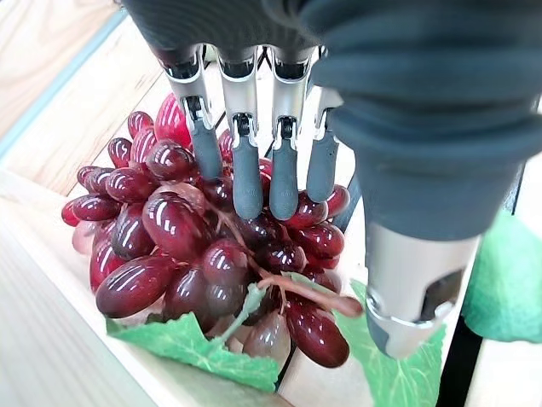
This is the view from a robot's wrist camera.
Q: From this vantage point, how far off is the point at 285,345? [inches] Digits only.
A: 4.6
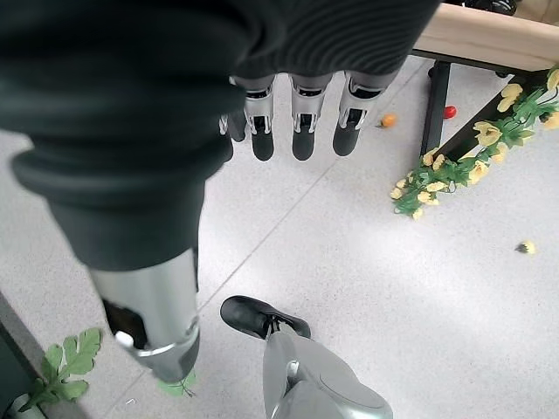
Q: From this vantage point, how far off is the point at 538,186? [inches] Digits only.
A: 23.9
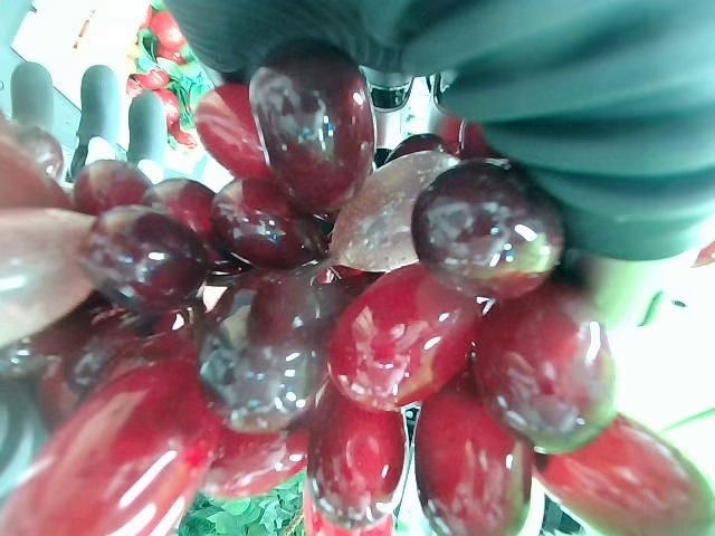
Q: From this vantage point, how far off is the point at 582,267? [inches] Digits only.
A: 2.8
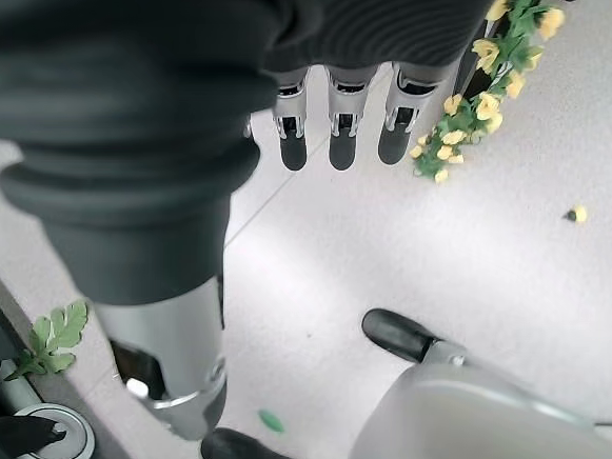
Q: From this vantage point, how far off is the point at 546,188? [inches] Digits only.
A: 23.3
